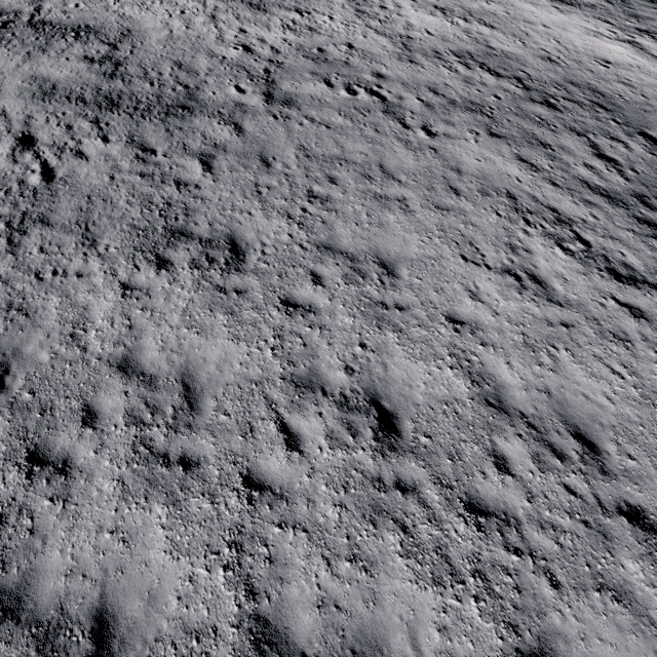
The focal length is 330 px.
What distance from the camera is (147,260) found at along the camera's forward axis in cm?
877

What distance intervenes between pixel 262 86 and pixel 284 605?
662 inches

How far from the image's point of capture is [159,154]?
11094 millimetres

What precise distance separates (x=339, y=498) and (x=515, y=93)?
56.6 ft

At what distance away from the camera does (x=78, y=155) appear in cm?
1091

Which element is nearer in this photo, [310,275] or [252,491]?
[252,491]

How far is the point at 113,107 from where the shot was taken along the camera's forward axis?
40.9 feet

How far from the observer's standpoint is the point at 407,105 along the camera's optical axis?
1327 cm

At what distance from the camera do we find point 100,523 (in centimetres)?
571

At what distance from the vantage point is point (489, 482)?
6.25 m

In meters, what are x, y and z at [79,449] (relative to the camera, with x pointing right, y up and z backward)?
(-4.79, -2.32, -6.32)

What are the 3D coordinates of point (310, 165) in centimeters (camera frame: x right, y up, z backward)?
(-60, 548, -1106)

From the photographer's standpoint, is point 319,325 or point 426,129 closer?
point 319,325

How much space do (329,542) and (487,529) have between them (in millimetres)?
2821

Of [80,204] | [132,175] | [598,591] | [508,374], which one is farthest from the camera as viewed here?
[132,175]

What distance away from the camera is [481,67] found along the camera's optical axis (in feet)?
49.9

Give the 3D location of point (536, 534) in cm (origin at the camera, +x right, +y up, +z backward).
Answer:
(369, -365, -583)

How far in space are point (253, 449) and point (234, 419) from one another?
731 mm

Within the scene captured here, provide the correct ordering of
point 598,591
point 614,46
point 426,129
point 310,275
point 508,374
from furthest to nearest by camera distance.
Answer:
point 614,46 > point 426,129 > point 310,275 > point 508,374 > point 598,591

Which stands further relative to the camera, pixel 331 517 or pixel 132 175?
pixel 132 175

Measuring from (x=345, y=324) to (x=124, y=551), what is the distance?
5.95m

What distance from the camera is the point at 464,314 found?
8.23 m

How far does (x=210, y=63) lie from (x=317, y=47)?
5.10m
